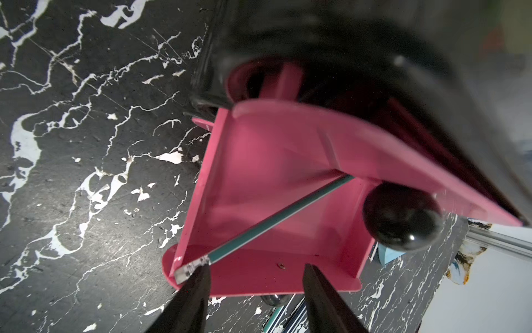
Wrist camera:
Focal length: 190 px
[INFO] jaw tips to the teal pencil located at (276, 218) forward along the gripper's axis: 0.038 metres.
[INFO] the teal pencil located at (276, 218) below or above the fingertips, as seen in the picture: Above.
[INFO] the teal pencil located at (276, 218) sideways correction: 0.012 metres to the right.
